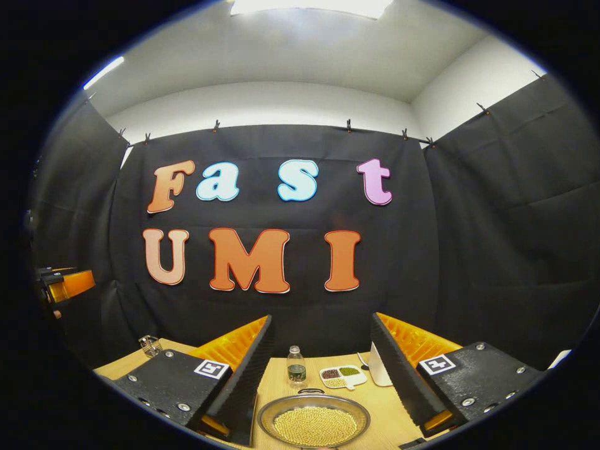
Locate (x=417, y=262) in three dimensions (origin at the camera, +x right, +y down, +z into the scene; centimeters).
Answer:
(58.3, 21.4, 86.0)

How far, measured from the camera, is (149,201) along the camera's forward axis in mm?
811

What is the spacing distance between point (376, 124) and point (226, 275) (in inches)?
76.83

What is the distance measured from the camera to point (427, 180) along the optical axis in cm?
98.0

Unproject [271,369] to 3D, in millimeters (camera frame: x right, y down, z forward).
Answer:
(-132, 643, 592)

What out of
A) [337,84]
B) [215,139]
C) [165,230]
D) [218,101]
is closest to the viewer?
[165,230]

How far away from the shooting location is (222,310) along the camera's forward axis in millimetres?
757

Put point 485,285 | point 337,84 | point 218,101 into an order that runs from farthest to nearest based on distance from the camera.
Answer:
point 337,84
point 218,101
point 485,285

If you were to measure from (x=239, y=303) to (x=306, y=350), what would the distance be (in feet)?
1.285

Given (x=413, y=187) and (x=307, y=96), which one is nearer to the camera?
(x=413, y=187)

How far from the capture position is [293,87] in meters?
1.755

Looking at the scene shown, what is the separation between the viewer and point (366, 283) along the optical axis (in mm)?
841

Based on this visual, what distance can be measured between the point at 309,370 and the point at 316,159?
110.6cm

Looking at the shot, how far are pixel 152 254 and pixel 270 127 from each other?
996mm

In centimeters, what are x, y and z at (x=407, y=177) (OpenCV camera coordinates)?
(60.4, -31.6, 99.3)

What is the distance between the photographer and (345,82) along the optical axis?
1.760 m

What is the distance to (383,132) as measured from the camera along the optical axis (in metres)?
1.081

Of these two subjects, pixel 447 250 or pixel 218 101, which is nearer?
pixel 447 250

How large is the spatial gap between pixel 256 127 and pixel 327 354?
55.56 inches

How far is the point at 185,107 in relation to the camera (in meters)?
1.376

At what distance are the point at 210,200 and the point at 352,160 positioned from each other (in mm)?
762

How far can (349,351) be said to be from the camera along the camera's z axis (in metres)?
0.750

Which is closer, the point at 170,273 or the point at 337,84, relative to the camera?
the point at 170,273
